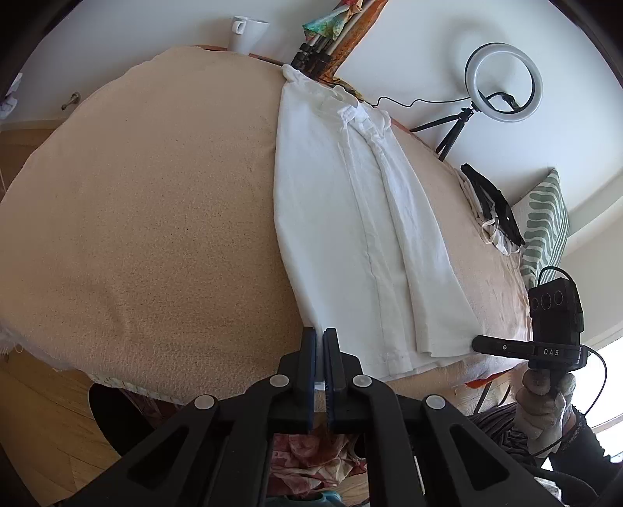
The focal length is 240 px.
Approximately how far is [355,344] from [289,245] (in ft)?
0.28

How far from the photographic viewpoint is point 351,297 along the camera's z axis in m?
0.18

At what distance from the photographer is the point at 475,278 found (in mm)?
333

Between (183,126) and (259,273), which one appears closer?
(259,273)

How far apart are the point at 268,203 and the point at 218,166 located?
57 mm

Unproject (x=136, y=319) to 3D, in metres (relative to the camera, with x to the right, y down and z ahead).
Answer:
(-0.101, 0.028, 0.105)

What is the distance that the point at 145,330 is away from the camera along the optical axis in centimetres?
10.6

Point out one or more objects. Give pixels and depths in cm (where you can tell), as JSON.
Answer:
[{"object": "green patterned cushion", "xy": [545, 226]}, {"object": "white mug", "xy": [247, 33]}, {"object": "white garment", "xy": [351, 218], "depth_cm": 22.0}, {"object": "beige cloth-covered table", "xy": [148, 218], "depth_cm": 13.2}, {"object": "tripod", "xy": [502, 83]}]

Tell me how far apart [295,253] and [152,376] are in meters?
0.12

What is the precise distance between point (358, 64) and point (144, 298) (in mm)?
649

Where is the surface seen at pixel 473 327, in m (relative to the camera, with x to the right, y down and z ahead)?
(0.182, 0.067, 0.224)

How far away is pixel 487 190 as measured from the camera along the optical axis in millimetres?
487

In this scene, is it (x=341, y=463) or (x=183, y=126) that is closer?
(x=183, y=126)

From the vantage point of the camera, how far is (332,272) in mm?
180

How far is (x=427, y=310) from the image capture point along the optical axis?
211 millimetres

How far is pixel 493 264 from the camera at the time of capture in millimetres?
431

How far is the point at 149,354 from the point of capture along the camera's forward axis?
10.2 centimetres

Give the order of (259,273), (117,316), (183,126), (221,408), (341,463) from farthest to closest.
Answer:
(341,463) → (183,126) → (259,273) → (117,316) → (221,408)
